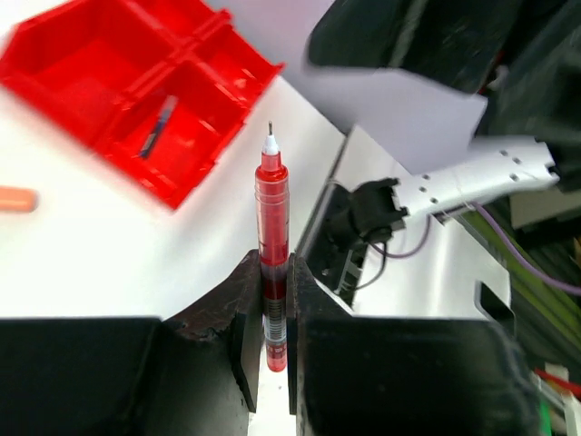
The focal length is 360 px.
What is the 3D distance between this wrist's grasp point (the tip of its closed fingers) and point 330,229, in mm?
458

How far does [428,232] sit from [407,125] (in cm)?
24.3

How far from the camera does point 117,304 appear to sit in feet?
1.29

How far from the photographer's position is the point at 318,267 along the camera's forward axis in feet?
1.88

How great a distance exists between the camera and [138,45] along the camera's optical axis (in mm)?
487

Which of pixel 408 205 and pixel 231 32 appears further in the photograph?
pixel 231 32

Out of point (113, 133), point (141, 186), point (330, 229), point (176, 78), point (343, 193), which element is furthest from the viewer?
point (343, 193)

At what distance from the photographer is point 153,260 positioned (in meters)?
0.43

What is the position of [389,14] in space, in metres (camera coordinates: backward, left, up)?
(-0.139, -0.039, 0.082)

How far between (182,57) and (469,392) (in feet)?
1.73

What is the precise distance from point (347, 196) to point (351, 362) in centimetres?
65.1

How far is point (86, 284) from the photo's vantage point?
383 millimetres

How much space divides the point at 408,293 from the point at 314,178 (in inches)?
11.43

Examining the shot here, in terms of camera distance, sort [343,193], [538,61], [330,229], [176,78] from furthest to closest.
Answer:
[343,193]
[330,229]
[176,78]
[538,61]

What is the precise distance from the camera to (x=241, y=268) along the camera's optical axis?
0.403 ft

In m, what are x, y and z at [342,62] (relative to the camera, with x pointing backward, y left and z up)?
(-0.132, -0.019, 0.059)

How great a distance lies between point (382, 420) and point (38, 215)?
450 millimetres

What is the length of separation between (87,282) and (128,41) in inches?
13.08

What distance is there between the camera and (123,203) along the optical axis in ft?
1.44

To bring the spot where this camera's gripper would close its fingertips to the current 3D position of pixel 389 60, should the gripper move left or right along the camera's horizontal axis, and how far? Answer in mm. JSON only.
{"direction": "right", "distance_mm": 51}

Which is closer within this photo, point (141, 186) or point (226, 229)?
point (141, 186)

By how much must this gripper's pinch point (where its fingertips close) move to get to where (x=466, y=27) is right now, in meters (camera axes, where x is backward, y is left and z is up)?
(-0.002, -0.082, 0.100)

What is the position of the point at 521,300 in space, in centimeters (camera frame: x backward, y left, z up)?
(-286.9, -187.9, -64.1)

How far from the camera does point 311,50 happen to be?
11.9 centimetres

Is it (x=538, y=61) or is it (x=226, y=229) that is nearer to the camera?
(x=538, y=61)

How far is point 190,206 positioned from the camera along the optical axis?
0.49 metres

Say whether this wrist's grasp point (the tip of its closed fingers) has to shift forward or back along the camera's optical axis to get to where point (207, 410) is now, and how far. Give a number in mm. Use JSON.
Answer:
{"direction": "back", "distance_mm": 89}
